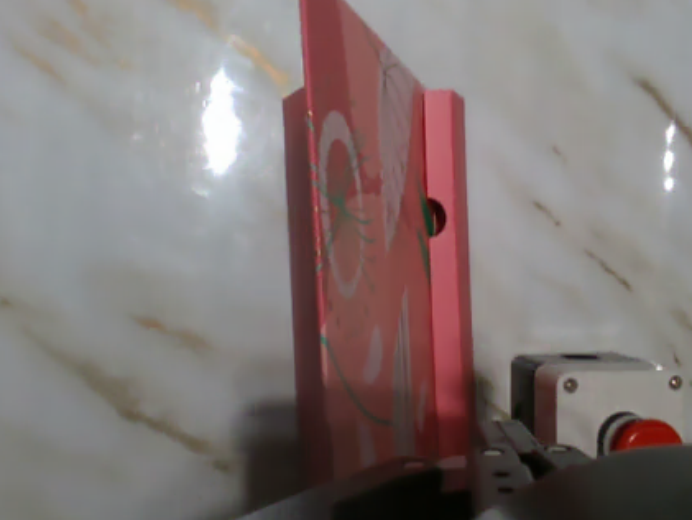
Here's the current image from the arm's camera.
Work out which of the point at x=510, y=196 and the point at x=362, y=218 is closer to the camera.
the point at x=362, y=218

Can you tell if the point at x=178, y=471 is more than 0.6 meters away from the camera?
nope

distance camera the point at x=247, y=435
~0.42 meters

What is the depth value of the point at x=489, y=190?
~0.43 meters

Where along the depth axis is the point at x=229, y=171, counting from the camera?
~0.41 meters

